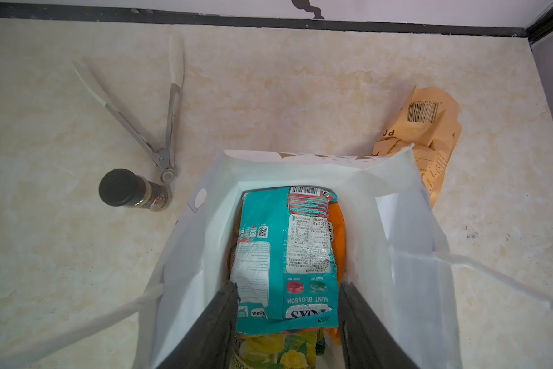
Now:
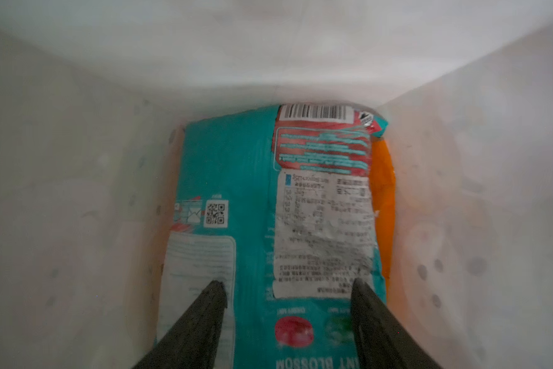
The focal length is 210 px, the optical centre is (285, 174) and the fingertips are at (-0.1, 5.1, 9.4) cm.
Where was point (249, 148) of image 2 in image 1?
[279, 206]
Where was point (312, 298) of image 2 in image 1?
[303, 273]
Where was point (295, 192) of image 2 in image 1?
[296, 224]
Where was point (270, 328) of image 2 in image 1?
[284, 285]
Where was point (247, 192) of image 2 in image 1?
[276, 223]
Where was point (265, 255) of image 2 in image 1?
[282, 252]
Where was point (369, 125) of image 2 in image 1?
[328, 196]
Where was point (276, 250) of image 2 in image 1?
[287, 251]
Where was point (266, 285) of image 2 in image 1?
[283, 266]
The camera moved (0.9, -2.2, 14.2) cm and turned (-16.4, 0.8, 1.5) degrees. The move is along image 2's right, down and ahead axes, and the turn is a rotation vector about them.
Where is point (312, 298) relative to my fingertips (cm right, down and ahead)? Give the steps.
In image 1: (303, 273)
Lens distortion: small
Without the rotation = (303, 273) rotated by (16.4, -0.8, -1.5) degrees = (300, 206)
Disparity in y = 206 - 298 = -92 px
Pixels from centre = 206 - 174 = 32 px
Depth = (focal length × move down - pixels from centre × move ahead) / disparity = (210 × (-2.2) - 32 × 14.2) / (-92) = (-462 - 454.4) / (-92) = -916.4 / (-92) = 10.0 cm
Right of the camera ≈ 1.3 cm
Down from the camera ≈ 5.5 cm
From the fingertips = (right, down, depth) - fingertips = (1.3, 5.5, 10.0) - (-0.1, 5.1, 9.4) = (1.4, 0.4, 0.6) cm
Between the fingers? yes
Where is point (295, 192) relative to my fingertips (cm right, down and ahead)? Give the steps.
In image 1: (296, 224)
Lens distortion: small, but non-square pixels can throw off triangulation
Depth by eye ≈ 9.6 cm
Right of the camera = (x - centre x) × depth / focal length = (295 - 285) × 9.6 / 210 = 0.5 cm
Down from the camera = (y - centre y) × depth / focal length = (192 - 174) × 9.6 / 210 = 0.8 cm
From the fingertips = (right, down, depth) - fingertips = (0.5, 0.8, 9.6) - (-0.1, 5.1, 9.4) = (0.6, -4.3, 0.2) cm
Between the fingers? no
